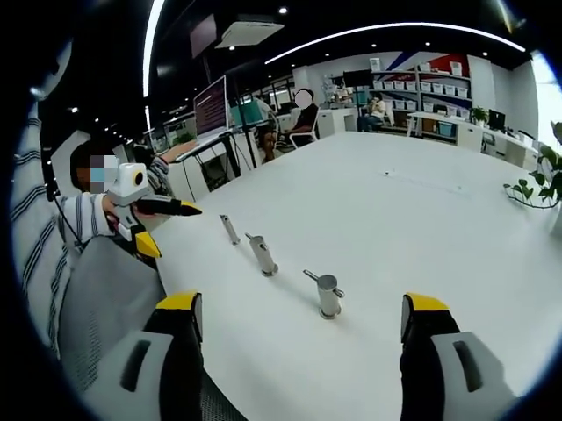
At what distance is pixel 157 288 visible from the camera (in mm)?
275

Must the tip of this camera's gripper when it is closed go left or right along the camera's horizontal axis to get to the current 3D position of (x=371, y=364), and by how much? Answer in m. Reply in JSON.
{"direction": "right", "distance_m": 0.077}

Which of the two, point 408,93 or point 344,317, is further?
point 408,93

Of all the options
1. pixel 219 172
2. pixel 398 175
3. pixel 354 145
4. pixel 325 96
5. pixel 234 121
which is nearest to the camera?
pixel 398 175

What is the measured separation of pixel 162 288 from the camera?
0.288m

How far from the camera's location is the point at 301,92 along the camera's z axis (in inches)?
83.45

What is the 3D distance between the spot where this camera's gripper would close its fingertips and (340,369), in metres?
0.106

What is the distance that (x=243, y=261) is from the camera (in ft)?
0.986

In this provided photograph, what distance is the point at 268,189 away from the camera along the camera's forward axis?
20.58 inches

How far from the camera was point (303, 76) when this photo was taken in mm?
4713

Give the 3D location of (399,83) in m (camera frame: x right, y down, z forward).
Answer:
(2.751, -3.371, 3.308)

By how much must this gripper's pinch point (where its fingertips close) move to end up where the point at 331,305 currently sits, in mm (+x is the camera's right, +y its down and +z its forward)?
(37, 35, 52)

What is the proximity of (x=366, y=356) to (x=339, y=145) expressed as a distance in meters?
0.829

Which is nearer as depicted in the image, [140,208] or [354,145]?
[140,208]

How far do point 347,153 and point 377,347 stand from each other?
0.657 meters

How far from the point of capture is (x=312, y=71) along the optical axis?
461.7cm

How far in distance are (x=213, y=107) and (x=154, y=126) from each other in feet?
17.719

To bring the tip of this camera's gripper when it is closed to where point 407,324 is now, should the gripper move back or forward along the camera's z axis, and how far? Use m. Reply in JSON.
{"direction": "back", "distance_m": 0.054}

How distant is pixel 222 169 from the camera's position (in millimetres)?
2414

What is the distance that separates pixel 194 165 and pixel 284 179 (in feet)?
5.570

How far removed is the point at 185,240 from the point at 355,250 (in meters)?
0.370

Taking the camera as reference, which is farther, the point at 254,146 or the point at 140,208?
the point at 254,146

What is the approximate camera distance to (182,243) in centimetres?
38.0

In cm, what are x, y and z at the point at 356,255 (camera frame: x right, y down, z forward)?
(9.6, 6.2, 26.4)

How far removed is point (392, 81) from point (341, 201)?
5218 millimetres

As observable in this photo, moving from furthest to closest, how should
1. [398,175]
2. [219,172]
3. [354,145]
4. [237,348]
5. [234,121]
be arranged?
[219,172] > [234,121] > [354,145] > [398,175] > [237,348]

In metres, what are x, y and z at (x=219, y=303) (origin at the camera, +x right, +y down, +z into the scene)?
(-0.106, 0.130, 0.233)
